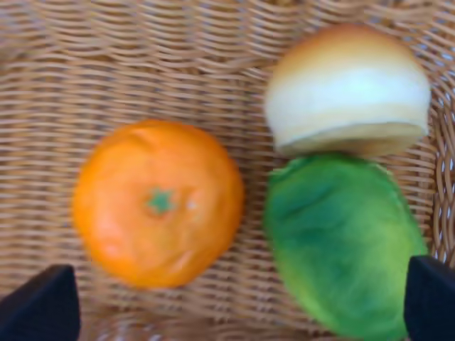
wrist frame vert delta from the tool axis to the tan basket located at x=92, y=67 = up by 1.6 inches
jaw tips to the green round fruit located at x=343, y=232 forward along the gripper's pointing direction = 1.6 inches
the tan basket located at x=92, y=67 approach depth from the gripper tips = 5.1 inches
the green round fruit located at x=343, y=232 lateral offset from the gripper axis = right by 1.6 inches
the tan basket located at x=92, y=67 left/right of gripper = left
